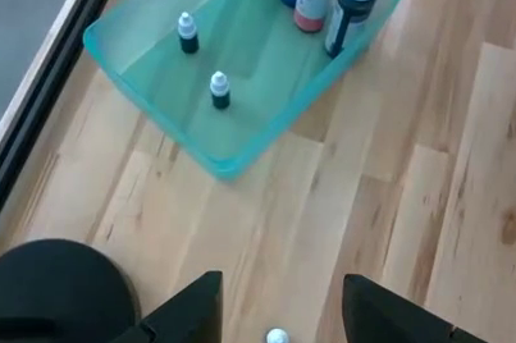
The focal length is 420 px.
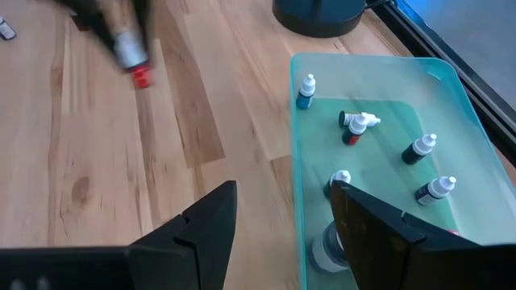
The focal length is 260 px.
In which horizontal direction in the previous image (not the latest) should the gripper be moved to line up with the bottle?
right
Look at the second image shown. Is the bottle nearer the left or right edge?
right
